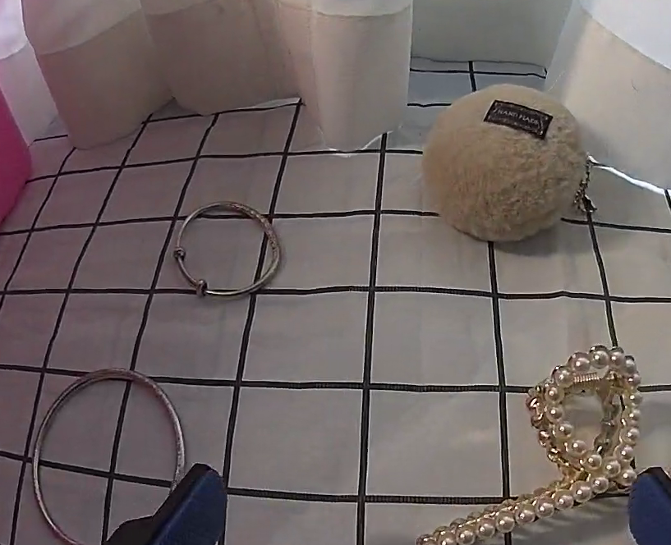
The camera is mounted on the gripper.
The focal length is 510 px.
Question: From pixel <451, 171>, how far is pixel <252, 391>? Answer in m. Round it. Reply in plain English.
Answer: The segment joining pixel <451, 171> and pixel <252, 391> has a length of 0.11 metres.

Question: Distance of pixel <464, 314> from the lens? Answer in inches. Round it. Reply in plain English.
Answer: In camera coordinates, pixel <464, 314> has a depth of 7 inches.

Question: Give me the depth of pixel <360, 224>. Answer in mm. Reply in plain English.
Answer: The z-distance from the camera to pixel <360, 224> is 214 millimetres.

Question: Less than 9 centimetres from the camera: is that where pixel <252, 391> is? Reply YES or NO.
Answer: NO.

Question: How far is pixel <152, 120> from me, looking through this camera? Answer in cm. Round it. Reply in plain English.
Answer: The range from the camera to pixel <152, 120> is 28 centimetres.

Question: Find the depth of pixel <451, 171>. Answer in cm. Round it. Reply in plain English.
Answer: Seen from the camera, pixel <451, 171> lies at a depth of 19 centimetres.

